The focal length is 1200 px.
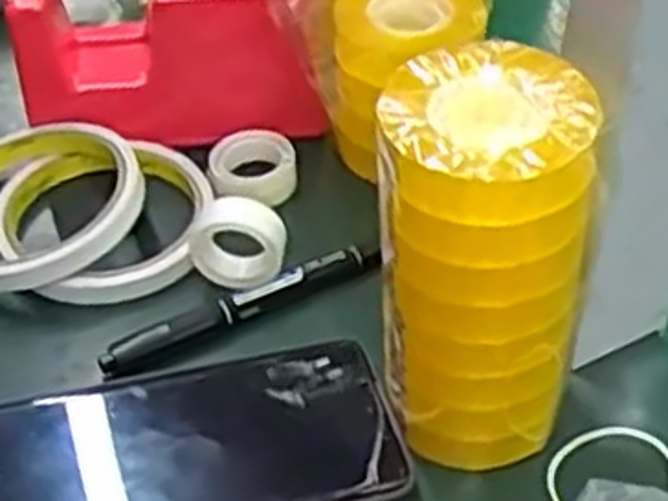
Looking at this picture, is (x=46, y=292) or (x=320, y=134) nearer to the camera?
(x=46, y=292)

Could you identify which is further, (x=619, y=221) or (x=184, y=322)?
(x=184, y=322)

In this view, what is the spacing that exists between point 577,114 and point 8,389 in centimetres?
22.3

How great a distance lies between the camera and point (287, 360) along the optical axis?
437 millimetres

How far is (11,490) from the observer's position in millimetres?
390

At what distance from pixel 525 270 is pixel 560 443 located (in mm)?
98

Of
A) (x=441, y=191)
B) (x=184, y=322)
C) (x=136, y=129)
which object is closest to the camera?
(x=441, y=191)

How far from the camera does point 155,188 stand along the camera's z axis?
53.0cm

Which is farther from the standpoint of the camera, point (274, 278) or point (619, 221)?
point (274, 278)

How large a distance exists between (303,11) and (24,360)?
7.20 inches

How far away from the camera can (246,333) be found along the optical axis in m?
0.458

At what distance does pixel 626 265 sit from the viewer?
0.415 m

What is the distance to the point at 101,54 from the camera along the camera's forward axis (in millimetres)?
538

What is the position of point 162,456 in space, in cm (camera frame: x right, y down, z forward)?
(-5.8, 7.0, 40.5)

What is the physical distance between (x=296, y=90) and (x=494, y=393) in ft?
0.612

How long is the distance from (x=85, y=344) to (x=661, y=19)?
24.0cm

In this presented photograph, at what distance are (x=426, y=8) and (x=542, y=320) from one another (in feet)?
0.569

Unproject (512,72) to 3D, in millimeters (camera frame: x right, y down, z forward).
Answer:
(53, -52, 356)

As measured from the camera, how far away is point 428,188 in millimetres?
338

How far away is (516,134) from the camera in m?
0.341

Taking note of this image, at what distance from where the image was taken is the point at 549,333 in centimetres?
37.9

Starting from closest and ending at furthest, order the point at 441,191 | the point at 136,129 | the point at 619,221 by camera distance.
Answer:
the point at 441,191 → the point at 619,221 → the point at 136,129

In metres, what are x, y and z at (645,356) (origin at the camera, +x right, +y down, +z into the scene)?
(0.117, 0.040, 0.446)
